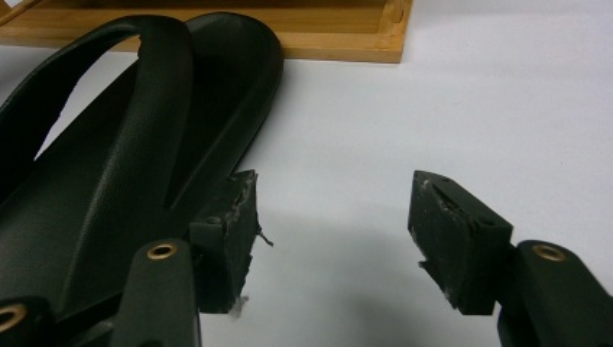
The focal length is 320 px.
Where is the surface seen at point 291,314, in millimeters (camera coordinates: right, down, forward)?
(-6, 58, 129)

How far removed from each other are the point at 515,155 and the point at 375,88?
87mm

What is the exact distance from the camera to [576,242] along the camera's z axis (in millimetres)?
127

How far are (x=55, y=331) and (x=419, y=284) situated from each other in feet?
0.38

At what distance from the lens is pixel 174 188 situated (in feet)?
0.46

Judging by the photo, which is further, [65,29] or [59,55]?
[65,29]

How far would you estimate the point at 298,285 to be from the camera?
0.14 meters

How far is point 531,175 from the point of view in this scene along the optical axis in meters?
0.15

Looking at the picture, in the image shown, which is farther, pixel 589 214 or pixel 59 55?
pixel 59 55

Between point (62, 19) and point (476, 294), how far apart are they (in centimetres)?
45.2

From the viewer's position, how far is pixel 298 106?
0.661ft

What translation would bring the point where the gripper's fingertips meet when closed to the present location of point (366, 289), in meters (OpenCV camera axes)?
(0.016, 0.042, 0.017)

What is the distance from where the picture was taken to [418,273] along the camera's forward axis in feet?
0.43

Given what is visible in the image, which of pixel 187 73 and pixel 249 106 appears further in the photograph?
pixel 249 106

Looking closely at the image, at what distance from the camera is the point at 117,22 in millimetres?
169

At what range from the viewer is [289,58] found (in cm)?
23.3

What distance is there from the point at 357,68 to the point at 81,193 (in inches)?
6.99

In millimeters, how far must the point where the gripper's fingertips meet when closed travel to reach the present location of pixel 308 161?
63

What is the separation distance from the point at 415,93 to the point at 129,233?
16.9 centimetres

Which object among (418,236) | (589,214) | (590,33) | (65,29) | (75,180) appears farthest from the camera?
(65,29)

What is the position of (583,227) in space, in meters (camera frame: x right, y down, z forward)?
(0.115, 0.023, 0.130)

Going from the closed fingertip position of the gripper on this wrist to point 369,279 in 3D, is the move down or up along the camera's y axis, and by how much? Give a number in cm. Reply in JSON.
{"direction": "down", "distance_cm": 3.8}

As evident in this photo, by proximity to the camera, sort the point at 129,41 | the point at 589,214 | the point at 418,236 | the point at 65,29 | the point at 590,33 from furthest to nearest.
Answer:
1. the point at 65,29
2. the point at 129,41
3. the point at 590,33
4. the point at 589,214
5. the point at 418,236

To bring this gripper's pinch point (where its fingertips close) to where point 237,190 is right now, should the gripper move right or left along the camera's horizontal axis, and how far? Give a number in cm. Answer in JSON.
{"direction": "left", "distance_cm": 2.8}

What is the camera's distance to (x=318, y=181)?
16.5 centimetres

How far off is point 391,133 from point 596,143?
0.10 metres

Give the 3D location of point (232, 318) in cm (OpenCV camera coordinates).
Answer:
(-3.1, 6.1, 13.1)
